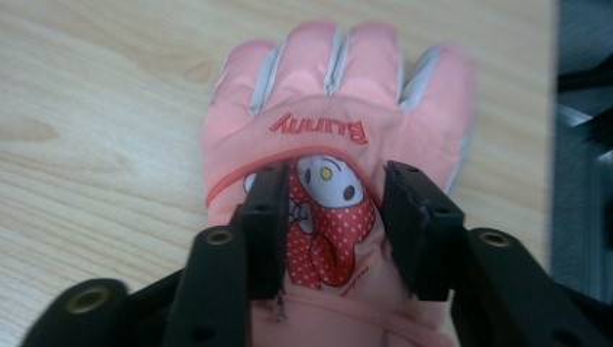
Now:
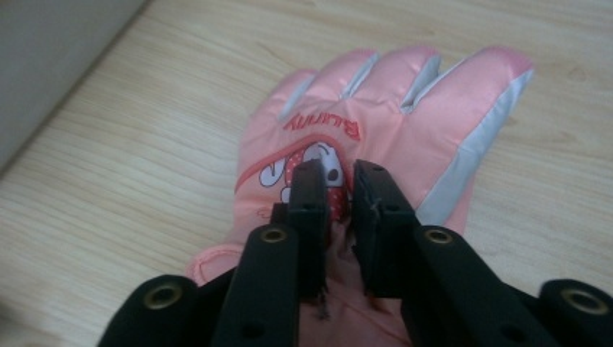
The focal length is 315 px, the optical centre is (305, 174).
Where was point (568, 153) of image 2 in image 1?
[108, 191]
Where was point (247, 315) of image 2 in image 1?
on the gripper
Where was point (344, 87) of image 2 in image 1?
moved
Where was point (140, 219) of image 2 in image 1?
out of view
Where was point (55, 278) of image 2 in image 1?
out of view
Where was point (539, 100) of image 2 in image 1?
[119, 105]
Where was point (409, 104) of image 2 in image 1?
moved
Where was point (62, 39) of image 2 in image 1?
out of view
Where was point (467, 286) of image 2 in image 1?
on the gripper
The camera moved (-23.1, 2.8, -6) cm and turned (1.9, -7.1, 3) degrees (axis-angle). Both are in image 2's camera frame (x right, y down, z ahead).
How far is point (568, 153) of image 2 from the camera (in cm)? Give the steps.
Match in image 1: (108, 191)
Lens distortion: small
Without the rotation = (108, 191) rotated by (-1.9, 7.1, -3) degrees = (159, 209)
Parallax in x = 159 - 568 = -409 px
Pixels from centre = 159 - 305 = -146 px
Depth = (focal length · move right - pixels from centre · move ahead) / parallax = (315 · (-23.1) - (-146) · (-6)) / (-409) = (-7276.5 - 876) / (-409) = -8152.5 / (-409) = 19.9 cm
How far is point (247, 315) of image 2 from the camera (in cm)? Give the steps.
Match in image 1: it moves with the camera, so can't triangulate
Depth ≈ 5.1 cm
